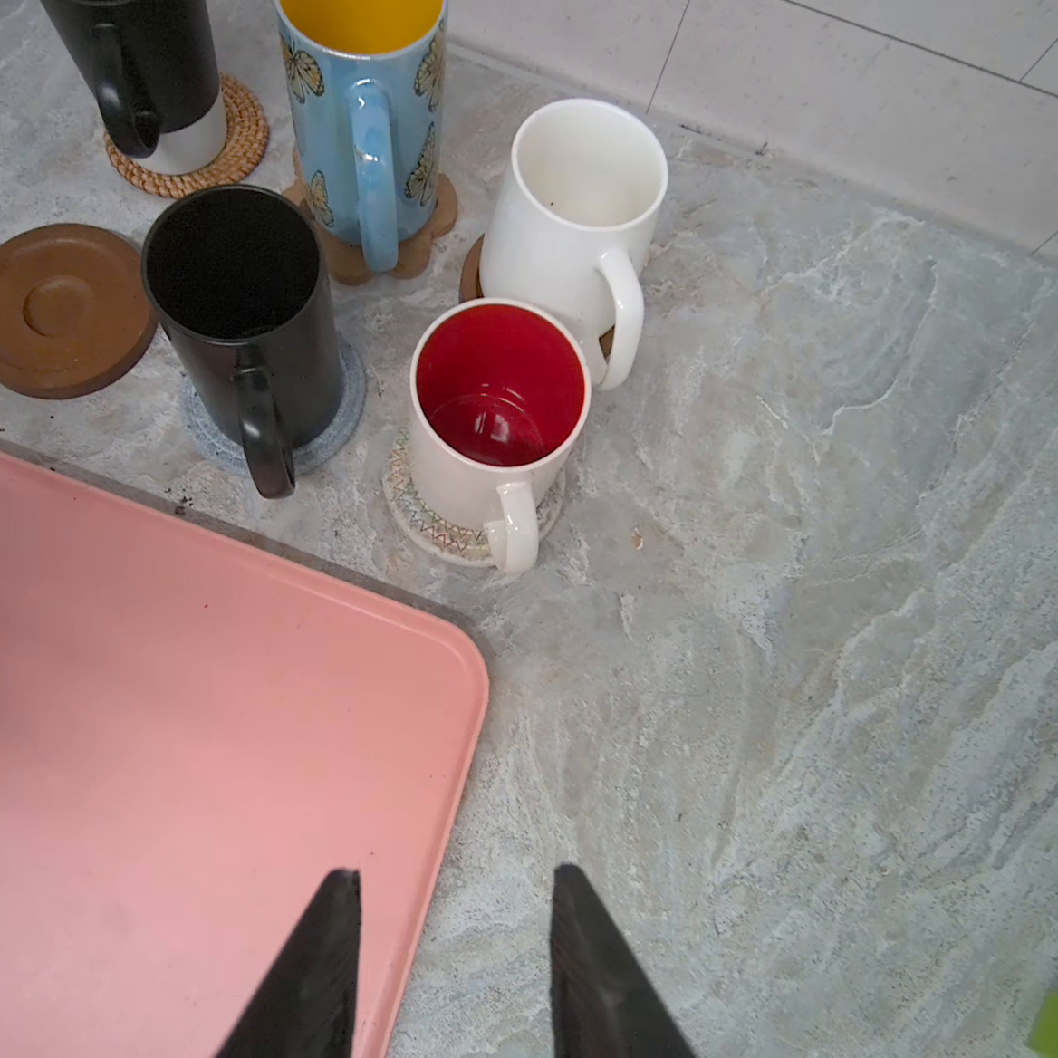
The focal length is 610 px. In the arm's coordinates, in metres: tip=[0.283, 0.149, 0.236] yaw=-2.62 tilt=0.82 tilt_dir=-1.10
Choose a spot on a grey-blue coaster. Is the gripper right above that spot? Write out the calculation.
Grey-blue coaster: pixel (216, 444)
Spot straight below the gripper: (413, 833)
Gap right in the picture ≈ -0.115 m
Gap up in the picture ≈ 0.195 m
Picture right, in the arm's axes = (cos(yaw), sin(yaw)) = (cos(-2.62), sin(-2.62)) = (-0.867, -0.498)
Picture up, in the arm's axes = (-sin(yaw), cos(yaw)) = (0.498, -0.867)
Move = gap right × picture right + gap up × picture up = -0.115 × (-0.867, -0.498) + 0.195 × (0.498, -0.867) = (0.197, -0.112) m
New position = tip + move = (0.283, 0.149) + (0.197, -0.112) = (0.480, 0.037) m
Distance to move = √(0.197² + (-0.112)²) = 0.227 m
Lined up (within 0.02 m)? 0.227 ≥ 0.02, so no
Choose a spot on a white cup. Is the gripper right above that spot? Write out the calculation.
White cup: pixel (584, 180)
Spot straight below the gripper: (413, 833)
Gap right in the picture ≈ 0.097 m
Gap up in the picture ≈ 0.331 m
Picture right, in the arm's axes = (cos(yaw), sin(yaw)) = (cos(-2.62), sin(-2.62)) = (-0.867, -0.498)
Picture up, in the arm's axes = (-sin(yaw), cos(yaw)) = (0.498, -0.867)
Move = gap right × picture right + gap up × picture up = 0.097 × (-0.867, -0.498) + 0.331 × (0.498, -0.867) = (0.081, -0.335) m
New position = tip + move = (0.283, 0.149) + (0.081, -0.335) = (0.364, -0.186) m
Distance to move = √(0.081² + (-0.335)²) = 0.345 m
Lined up (within 0.02 m)? 0.345 ≥ 0.02, so no
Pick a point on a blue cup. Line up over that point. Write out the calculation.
Blue cup: pixel (360, 22)
Spot straight below the gripper: (413, 833)
Gap right in the picture ≈ -0.033 m
Gap up in the picture ≈ 0.388 m
Picture right, in the arm's axes = (cos(yaw), sin(yaw)) = (cos(-2.62), sin(-2.62)) = (-0.867, -0.498)
Picture up, in the arm's axes = (-sin(yaw), cos(yaw)) = (0.498, -0.867)
Move = gap right × picture right + gap up × picture up = -0.033 × (-0.867, -0.498) + 0.388 × (0.498, -0.867) = (0.222, -0.320) m
New position = tip + move = (0.283, 0.149) + (0.222, -0.320) = (0.505, -0.171) m
Distance to move = √(0.222² + (-0.320)²) = 0.389 m
Lined up already (within 0.02 m)? 0.389 ≥ 0.02, so no
